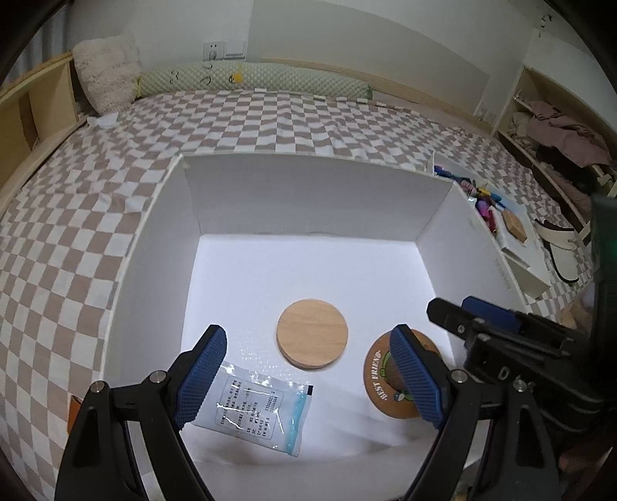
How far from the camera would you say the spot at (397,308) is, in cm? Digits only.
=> 26
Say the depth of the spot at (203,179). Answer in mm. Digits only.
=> 209
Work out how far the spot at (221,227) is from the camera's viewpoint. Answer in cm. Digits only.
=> 27
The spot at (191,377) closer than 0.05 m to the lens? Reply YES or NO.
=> NO
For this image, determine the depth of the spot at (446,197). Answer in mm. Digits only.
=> 249
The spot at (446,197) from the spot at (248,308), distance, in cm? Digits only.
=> 27
